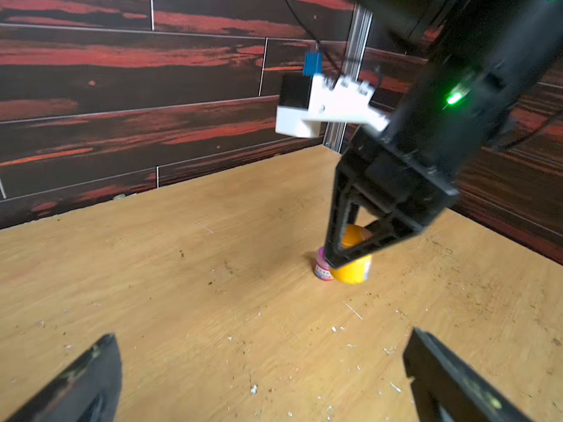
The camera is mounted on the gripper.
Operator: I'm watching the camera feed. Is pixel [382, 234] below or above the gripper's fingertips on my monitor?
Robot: Pixel [382, 234] appears above the gripper's fingertips in the 2D image.
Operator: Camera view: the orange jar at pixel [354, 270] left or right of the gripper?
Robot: I'd say right.
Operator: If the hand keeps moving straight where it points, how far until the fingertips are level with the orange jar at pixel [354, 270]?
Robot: Approx. 4.4 in.
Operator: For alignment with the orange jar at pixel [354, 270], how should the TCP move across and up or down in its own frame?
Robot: The gripper should go 2.8 in right and 2.9 in down.
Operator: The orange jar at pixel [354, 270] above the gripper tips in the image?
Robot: Yes.
